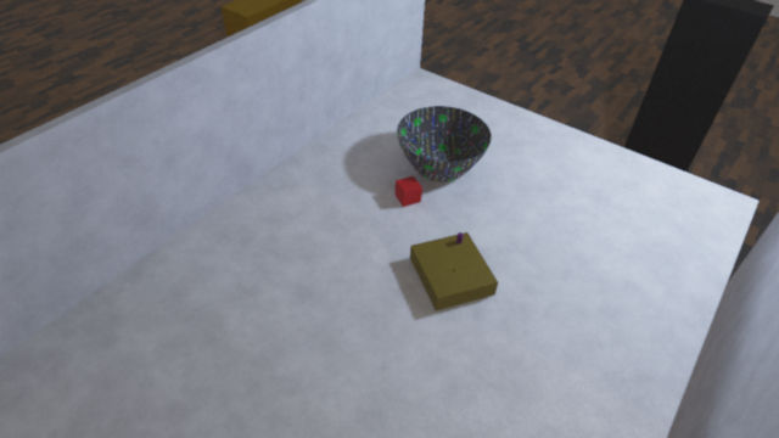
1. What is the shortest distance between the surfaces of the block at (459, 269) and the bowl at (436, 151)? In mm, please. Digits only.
169
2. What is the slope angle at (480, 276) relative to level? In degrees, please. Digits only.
0
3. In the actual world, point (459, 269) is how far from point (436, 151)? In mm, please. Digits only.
429
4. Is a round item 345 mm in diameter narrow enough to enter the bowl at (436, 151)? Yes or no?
No
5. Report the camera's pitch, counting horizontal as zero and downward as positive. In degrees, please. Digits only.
45
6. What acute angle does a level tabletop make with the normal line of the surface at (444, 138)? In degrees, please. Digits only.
31
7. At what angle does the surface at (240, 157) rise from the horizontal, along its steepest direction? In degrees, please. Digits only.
90
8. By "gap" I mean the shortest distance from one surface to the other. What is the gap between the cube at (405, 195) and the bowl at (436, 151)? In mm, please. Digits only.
26
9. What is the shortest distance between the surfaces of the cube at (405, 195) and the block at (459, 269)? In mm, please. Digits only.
149
